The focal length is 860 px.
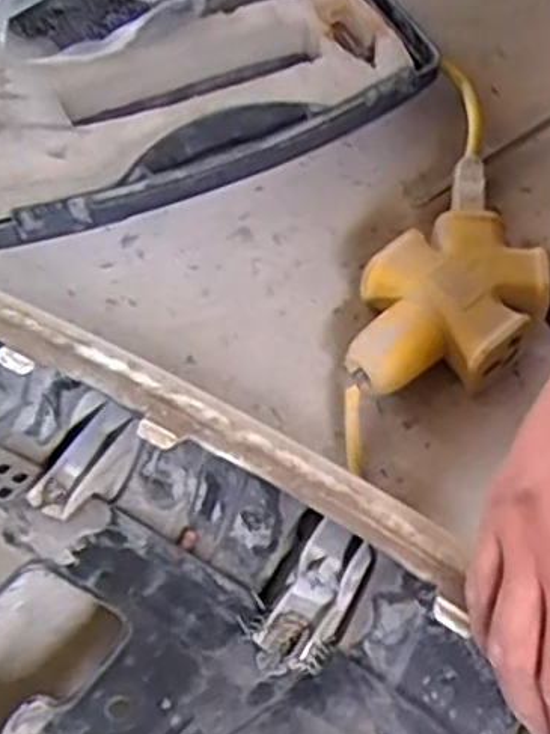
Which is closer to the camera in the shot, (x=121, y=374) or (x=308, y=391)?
(x=121, y=374)

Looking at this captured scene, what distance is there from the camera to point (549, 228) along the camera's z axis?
48.7 cm

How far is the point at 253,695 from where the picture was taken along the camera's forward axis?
33.7cm

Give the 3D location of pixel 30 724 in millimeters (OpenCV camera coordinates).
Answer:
(-87, 129, 323)

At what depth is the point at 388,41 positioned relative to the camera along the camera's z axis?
535 millimetres

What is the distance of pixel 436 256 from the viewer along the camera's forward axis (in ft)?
1.414

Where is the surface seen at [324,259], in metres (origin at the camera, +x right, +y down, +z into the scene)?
(0.029, -0.060, 0.484)

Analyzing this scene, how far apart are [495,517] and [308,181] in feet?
0.923

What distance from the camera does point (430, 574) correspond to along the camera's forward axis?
1.064 ft

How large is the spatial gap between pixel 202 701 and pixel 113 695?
1.30 inches

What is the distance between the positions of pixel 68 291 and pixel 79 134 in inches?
3.34

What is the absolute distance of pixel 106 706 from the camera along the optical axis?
32.9 cm

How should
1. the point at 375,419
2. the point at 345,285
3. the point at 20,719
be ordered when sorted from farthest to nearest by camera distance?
1. the point at 345,285
2. the point at 375,419
3. the point at 20,719

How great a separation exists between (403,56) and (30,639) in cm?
38.3

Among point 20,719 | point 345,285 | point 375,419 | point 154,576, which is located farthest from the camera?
point 345,285

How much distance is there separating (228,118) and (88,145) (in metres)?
0.082

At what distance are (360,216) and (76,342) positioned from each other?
0.189m

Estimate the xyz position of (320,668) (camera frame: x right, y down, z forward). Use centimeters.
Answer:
(1.9, 12.0, 34.4)

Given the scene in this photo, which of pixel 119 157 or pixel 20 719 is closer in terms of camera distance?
pixel 20 719

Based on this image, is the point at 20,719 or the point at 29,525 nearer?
the point at 20,719

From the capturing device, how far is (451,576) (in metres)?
0.324

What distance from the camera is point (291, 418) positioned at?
432mm

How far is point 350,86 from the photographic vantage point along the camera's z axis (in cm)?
51.2
